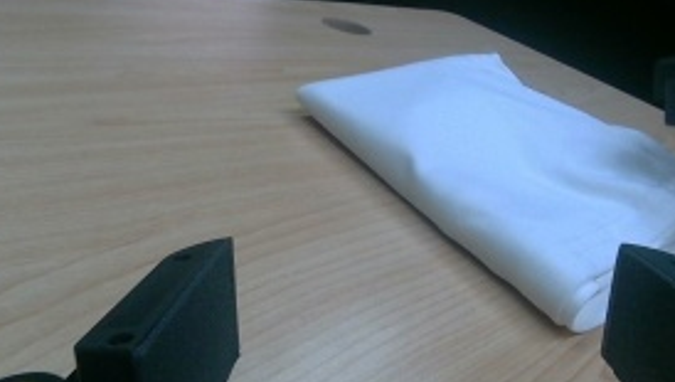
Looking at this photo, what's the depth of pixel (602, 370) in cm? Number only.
18
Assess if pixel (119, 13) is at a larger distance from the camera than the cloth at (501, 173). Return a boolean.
True
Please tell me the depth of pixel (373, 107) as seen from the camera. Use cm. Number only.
29
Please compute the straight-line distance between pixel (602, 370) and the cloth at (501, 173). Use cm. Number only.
11
